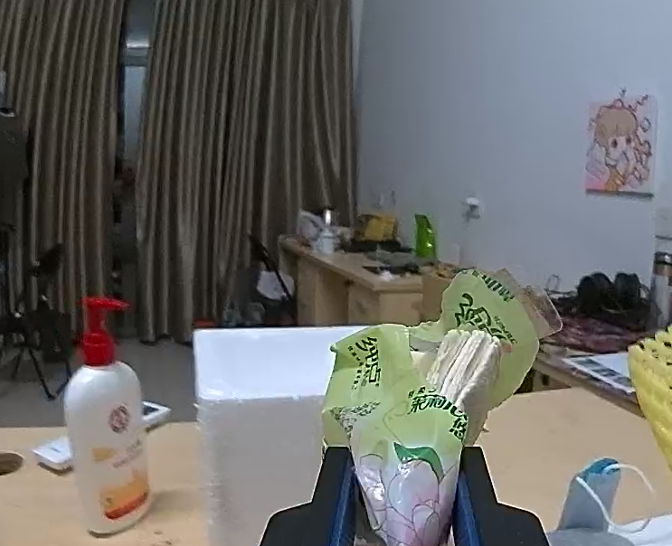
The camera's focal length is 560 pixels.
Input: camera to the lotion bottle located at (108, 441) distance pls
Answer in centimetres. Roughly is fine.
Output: about 41 cm
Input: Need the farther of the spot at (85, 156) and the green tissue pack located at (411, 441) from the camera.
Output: the spot at (85, 156)
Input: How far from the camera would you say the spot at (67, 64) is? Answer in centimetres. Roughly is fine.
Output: about 329 cm
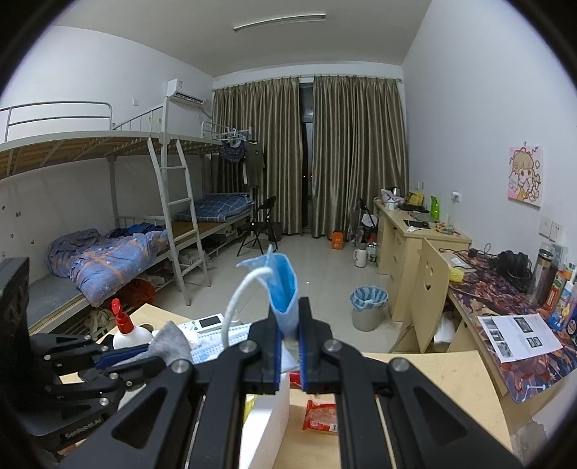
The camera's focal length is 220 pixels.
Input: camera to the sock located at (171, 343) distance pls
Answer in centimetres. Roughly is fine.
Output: about 15 cm
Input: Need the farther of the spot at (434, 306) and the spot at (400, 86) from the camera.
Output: the spot at (400, 86)
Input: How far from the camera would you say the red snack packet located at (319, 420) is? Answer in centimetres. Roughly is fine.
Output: about 25 cm
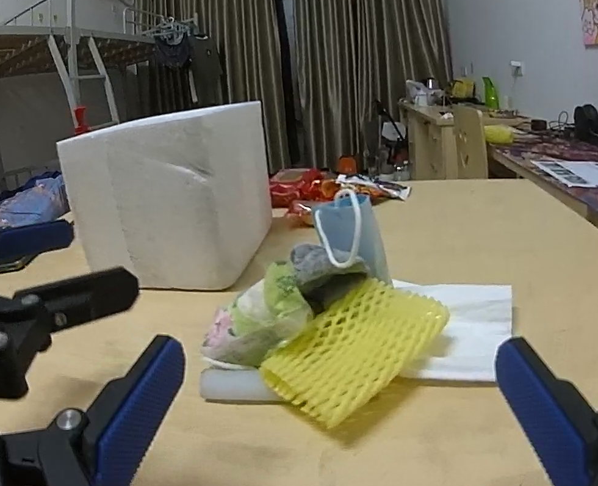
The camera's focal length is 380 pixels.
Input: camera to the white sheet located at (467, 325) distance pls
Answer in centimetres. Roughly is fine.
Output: about 24 cm
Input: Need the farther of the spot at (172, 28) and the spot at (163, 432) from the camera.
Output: the spot at (172, 28)
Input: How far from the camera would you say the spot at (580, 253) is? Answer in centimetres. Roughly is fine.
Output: about 31 cm
